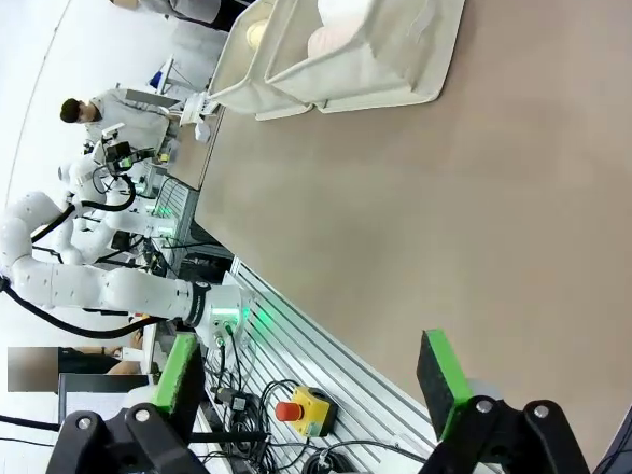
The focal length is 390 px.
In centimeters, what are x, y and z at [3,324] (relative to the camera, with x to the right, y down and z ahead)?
(-365.6, 101.3, 340.0)

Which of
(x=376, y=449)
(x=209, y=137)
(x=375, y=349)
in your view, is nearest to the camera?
(x=375, y=349)

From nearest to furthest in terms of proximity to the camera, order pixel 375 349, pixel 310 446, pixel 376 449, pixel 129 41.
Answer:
1. pixel 375 349
2. pixel 376 449
3. pixel 310 446
4. pixel 129 41

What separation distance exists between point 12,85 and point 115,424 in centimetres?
559.4

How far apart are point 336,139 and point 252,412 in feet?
2.331

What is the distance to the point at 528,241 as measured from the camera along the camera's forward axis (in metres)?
0.310

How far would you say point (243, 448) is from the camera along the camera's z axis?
906 millimetres

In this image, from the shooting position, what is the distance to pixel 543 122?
313 mm

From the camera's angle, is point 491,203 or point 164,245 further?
point 164,245

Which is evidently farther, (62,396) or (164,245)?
(164,245)

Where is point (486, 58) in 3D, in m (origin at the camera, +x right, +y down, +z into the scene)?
(0.193, -0.203, 0.381)

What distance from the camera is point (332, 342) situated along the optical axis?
29.12 inches

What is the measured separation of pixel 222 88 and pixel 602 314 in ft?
2.817

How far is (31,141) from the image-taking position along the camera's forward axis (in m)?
3.911

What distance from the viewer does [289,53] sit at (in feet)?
1.992

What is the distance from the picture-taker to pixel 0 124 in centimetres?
360.9

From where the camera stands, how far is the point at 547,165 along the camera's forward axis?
0.305 m

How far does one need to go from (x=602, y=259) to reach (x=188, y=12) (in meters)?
4.059

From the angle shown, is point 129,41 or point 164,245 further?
point 129,41

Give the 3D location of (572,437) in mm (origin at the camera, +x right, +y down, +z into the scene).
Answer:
(64, 50, 72)

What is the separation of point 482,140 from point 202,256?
2038mm

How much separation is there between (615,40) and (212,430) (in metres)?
1.275

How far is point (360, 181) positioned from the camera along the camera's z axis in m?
0.534
